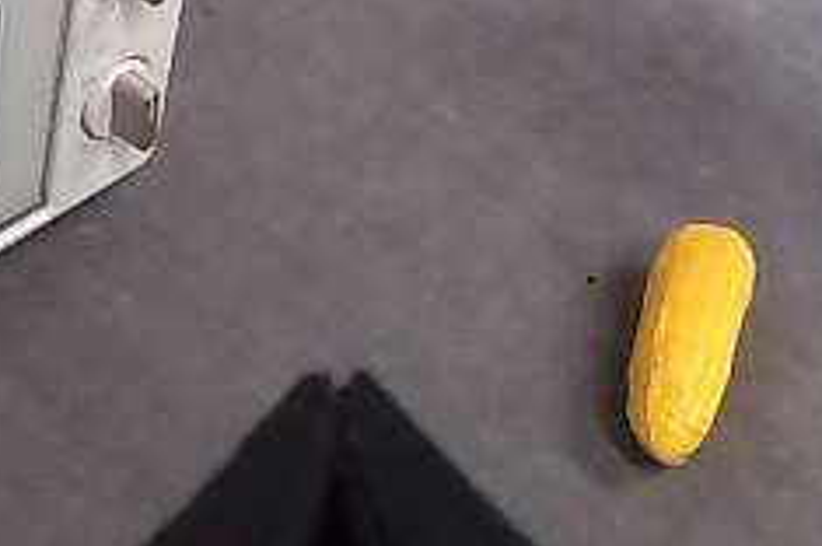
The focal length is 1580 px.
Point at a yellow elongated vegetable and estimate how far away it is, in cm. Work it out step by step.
Pixel: (694, 341)
Edges: (632, 330), (741, 357)
Size in pixels = sqrt((741 - 632)^2 + (357 - 330)^2) = 112 px
Actual size: about 4.6 cm
Depth = focal length * actual size / size in pixels = 1580 * 4.6 / 112 = 64.9 cm
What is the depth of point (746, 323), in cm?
73.3
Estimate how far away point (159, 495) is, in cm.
59.3
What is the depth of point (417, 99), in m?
0.81
